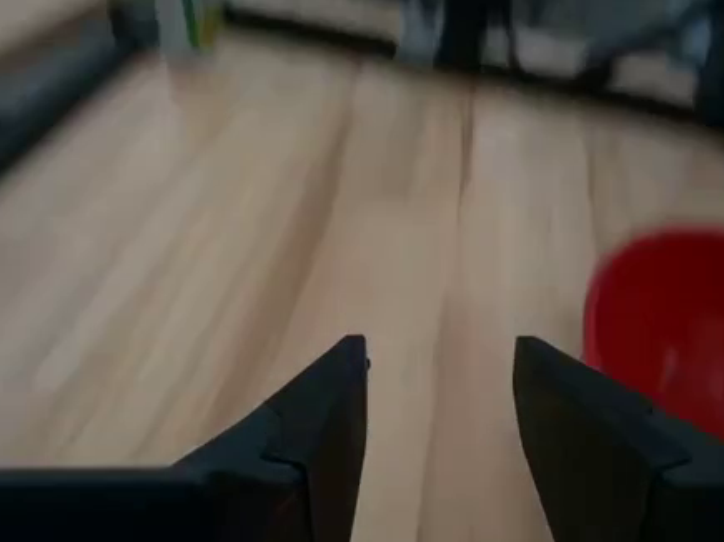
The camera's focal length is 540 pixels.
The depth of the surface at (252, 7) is 0.718 m.
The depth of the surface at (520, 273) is 0.452 m.
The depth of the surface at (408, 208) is 0.497 m.
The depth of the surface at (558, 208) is 0.518 m.
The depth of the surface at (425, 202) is 0.505 m.
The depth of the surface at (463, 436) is 0.348 m.
